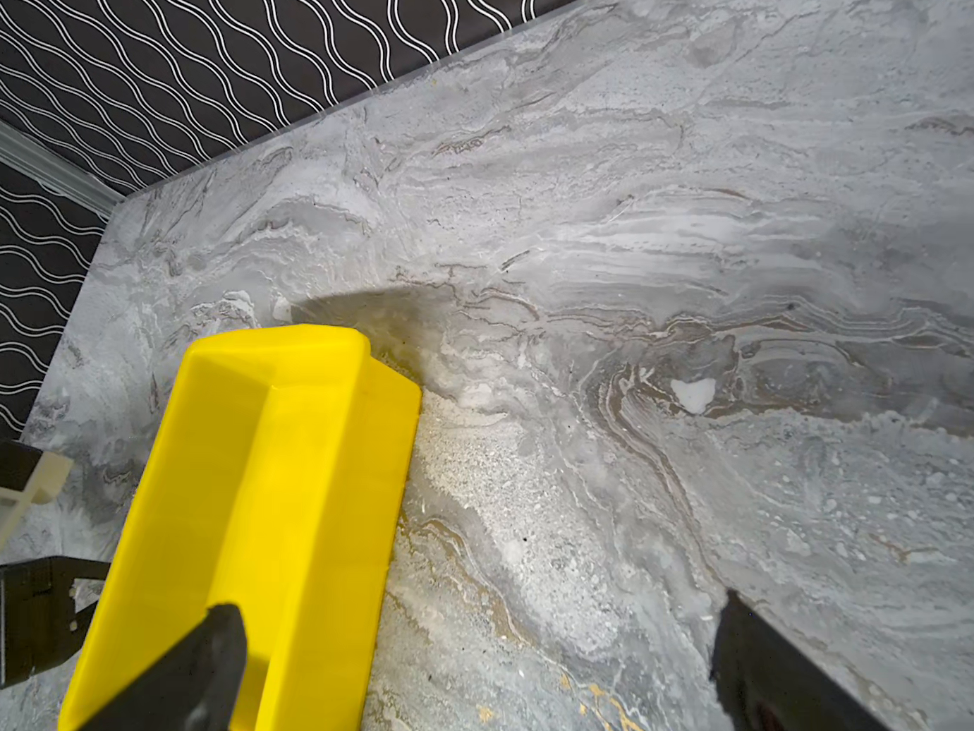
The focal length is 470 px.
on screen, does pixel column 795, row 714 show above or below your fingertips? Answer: Below.
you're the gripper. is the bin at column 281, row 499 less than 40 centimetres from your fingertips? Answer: Yes.
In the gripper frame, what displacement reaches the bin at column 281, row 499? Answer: Left: 14.5 centimetres, down: 15.8 centimetres, forward: 21.3 centimetres.
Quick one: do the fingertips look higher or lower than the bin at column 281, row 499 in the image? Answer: Lower.
